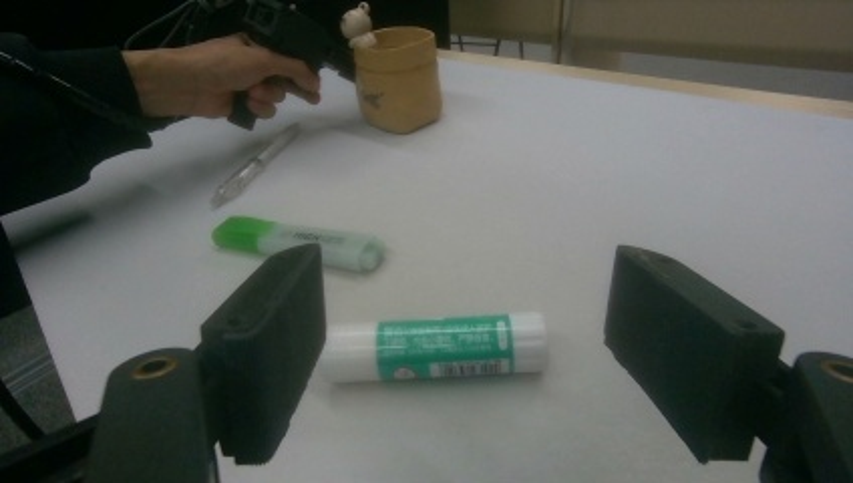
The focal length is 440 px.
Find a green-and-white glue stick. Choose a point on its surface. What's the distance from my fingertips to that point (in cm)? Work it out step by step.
Where the fingertips would meet: pixel (459, 275), depth ≈ 11.2 cm
Green-and-white glue stick: pixel (437, 343), depth ≈ 18.3 cm
Forward = object depth - fingertip depth = 18.3 - 11.2 = 7.1 cm
Right of the fingertips ≈ -0.4 cm
Down from the fingertips ≈ 3.4 cm
Straight-line distance = √(forward² + right² + down²) = √(7.1² + (-0.4)² + 3.4²) = 7.9 cm
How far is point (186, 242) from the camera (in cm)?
30.6
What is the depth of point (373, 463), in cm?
17.1
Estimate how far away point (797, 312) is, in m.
0.205
